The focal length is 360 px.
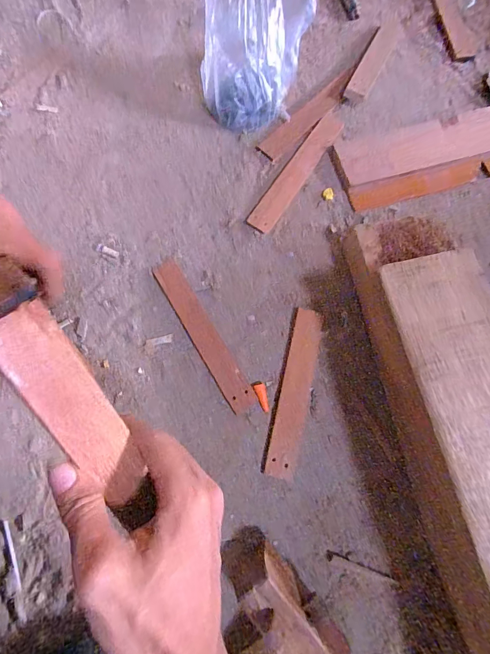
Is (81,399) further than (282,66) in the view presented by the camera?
No

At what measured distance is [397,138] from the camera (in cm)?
58.2

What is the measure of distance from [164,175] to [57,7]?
0.45 meters

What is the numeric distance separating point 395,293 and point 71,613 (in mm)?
500

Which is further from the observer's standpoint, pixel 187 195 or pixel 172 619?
pixel 187 195

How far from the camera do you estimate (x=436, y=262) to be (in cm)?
38.1

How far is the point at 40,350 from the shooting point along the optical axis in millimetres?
192

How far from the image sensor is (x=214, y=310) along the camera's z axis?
507mm

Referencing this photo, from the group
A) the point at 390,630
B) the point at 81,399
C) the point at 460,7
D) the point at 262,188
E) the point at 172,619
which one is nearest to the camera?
the point at 172,619

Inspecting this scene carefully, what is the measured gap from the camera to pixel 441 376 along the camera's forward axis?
0.35 m

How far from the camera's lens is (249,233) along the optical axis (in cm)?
52.5

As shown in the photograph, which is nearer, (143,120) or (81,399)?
(81,399)

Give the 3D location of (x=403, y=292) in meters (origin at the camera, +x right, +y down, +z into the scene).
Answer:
(0.165, -0.037, 0.372)

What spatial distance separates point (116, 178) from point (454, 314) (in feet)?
1.75

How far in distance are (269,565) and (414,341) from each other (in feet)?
0.91

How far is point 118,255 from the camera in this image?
0.52 m

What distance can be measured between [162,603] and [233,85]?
2.079 ft

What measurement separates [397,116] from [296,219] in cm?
27.1

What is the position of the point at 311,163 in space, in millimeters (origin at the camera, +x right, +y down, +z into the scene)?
(105, -261, 562)

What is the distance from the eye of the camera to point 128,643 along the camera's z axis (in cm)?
17.0

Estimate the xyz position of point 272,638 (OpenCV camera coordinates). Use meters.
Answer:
(0.026, 0.290, 0.342)

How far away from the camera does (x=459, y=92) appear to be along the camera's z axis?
627mm

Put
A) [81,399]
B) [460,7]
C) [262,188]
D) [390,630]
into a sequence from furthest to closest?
[460,7]
[262,188]
[390,630]
[81,399]
